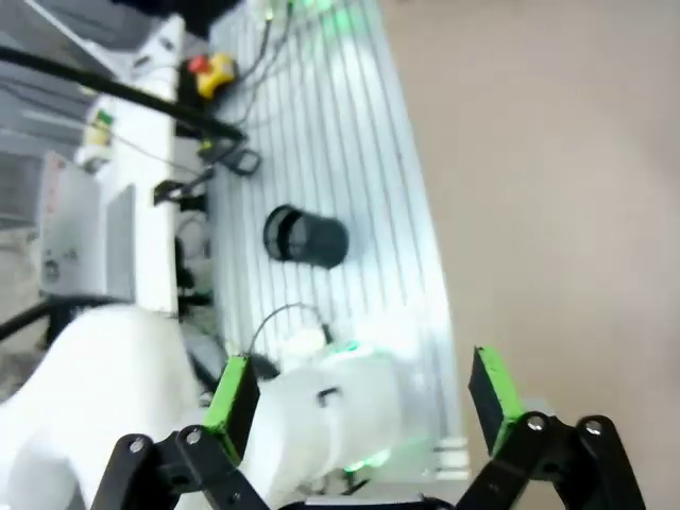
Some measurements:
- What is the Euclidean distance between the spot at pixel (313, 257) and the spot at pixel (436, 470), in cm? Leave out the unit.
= 33.5
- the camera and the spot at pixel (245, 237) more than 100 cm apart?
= Nope.
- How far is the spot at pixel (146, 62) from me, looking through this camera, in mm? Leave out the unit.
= 833
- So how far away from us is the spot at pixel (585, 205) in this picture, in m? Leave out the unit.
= 0.271
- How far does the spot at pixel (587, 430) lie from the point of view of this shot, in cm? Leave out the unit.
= 8.3
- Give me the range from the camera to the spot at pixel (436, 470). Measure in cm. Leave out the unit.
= 45.0
